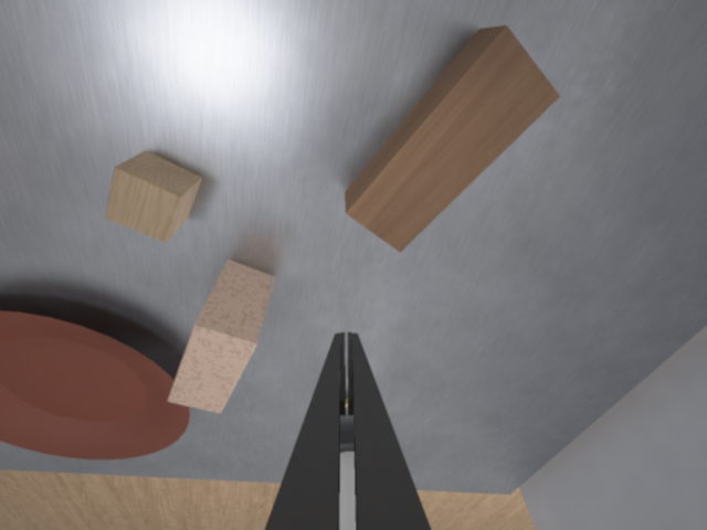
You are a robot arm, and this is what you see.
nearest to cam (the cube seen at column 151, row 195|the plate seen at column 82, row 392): the cube
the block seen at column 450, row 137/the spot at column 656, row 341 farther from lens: the spot at column 656, row 341
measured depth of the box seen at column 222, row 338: 20.8 cm
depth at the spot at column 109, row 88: 19.3 cm
